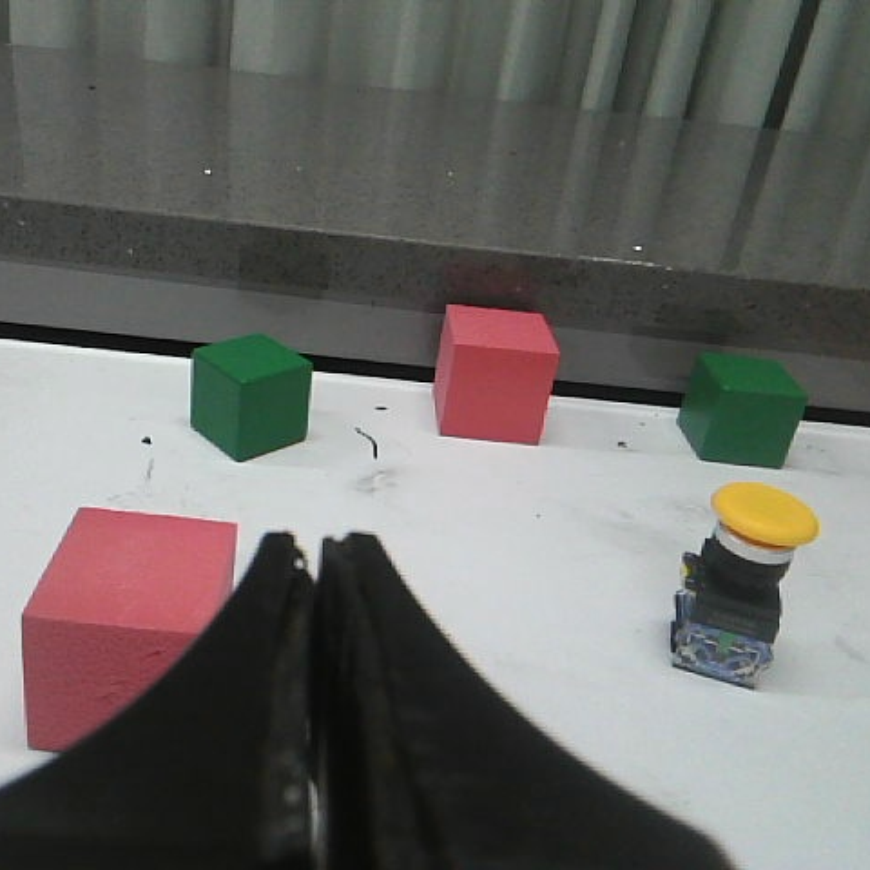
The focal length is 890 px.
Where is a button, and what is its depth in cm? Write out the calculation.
Position in the image: (734, 584)
Opposite edges: (703, 674), (771, 487)
Size in the image = sqrt((771 - 703)^2 + (674 - 487)^2) = 199 px
Real size: about 8.1 cm
Depth = focal length * real size / size in the image = 890 * 8.1 / 199 = 36.2 cm
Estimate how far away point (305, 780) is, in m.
0.07
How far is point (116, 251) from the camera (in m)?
0.56
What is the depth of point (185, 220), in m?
0.55
